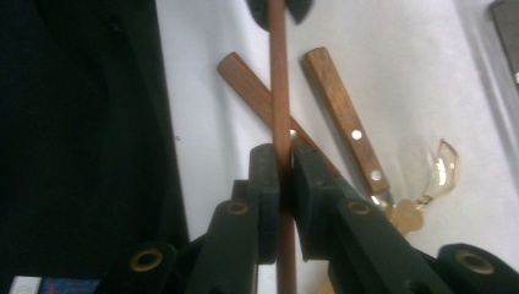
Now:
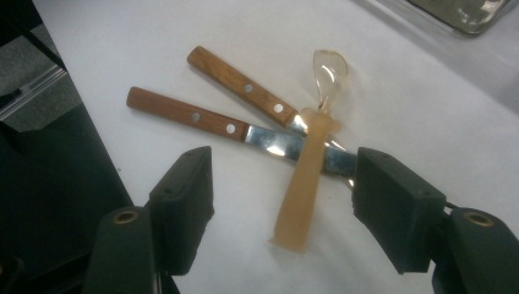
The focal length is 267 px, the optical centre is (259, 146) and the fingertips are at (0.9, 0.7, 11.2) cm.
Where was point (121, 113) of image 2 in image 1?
[200, 70]
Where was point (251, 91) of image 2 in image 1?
[358, 140]
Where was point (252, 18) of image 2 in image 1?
[387, 47]
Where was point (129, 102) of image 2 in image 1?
[219, 66]
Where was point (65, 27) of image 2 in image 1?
out of view
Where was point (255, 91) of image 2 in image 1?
[361, 142]
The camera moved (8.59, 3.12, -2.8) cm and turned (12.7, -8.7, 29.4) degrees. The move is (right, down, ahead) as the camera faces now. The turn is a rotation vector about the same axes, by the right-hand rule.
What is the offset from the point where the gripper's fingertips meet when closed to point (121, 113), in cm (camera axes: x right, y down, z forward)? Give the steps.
Same point in image 1: (200, 70)
Lens distortion: small
With the camera's turn undone = (200, 70) rotated by (-12.7, 8.7, -29.4) degrees = (227, 156)
Parallax in x = 227 - 121 = 106 px
Pixels from centre = 227 - 259 = -32 px
Depth = (focal length * move right - pixels from centre * move ahead) / parallax = (267 * 8.59 - (-32) * (-2.8)) / 106 = (2293.53 - 89.6) / 106 = 2203.93 / 106 = 20.8 cm
Right of the camera = (x - centre x) * depth / focal length = (121 - 259) * 20.8 / 267 = -10.8 cm
Down from the camera = (y - centre y) * depth / focal length = (113 - 146) * 20.8 / 267 = -2.6 cm
From the fingertips = (right, down, depth) - fingertips = (-10.8, -2.6, 20.8) - (0.9, 0.7, 11.2) = (-11.7, -3.3, 9.6) cm
Between the fingers? no
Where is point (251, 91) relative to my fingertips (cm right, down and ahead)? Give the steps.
Same point in image 1: (358, 140)
Lens distortion: small
With the camera's turn undone = (358, 140) rotated by (-12.7, 8.7, -29.4) degrees = (403, 137)
Parallax in x = 403 - 251 = 152 px
Pixels from centre = 403 - 259 = 144 px
Depth = (focal length * move right - pixels from centre * move ahead) / parallax = (267 * 8.59 - 144 * (-2.8)) / 152 = (2293.53 - (-403.2)) / 152 = 2696.73 / 152 = 17.7 cm
Right of the camera = (x - centre x) * depth / focal length = (251 - 259) * 17.7 / 267 = -0.5 cm
Down from the camera = (y - centre y) * depth / focal length = (91 - 146) * 17.7 / 267 = -3.6 cm
From the fingertips = (right, down, depth) - fingertips = (-0.5, -3.6, 17.7) - (0.9, 0.7, 11.2) = (-1.4, -4.3, 6.5) cm
Between the fingers? no
